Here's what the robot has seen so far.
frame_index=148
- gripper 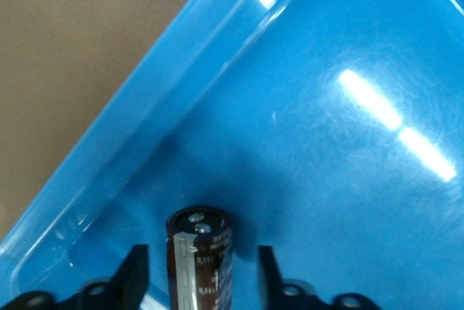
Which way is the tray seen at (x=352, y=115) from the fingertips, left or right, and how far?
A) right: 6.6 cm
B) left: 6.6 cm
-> A
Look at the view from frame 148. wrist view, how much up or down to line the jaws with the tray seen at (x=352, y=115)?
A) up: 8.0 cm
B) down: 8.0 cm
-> A
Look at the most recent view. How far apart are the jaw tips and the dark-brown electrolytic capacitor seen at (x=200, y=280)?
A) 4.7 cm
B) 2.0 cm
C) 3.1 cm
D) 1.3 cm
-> C
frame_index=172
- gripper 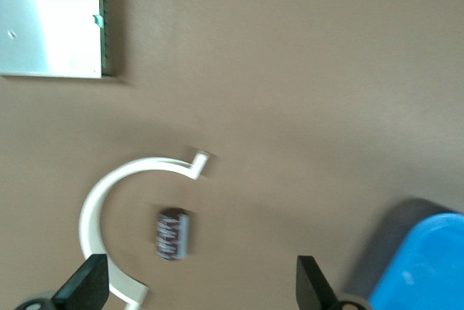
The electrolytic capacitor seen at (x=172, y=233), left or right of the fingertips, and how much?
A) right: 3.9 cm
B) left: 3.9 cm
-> B
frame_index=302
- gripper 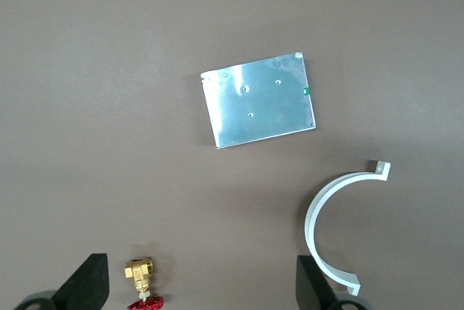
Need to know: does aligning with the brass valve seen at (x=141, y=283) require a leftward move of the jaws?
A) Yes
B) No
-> A
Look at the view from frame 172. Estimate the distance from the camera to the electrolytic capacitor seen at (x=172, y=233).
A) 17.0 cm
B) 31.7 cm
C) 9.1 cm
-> B
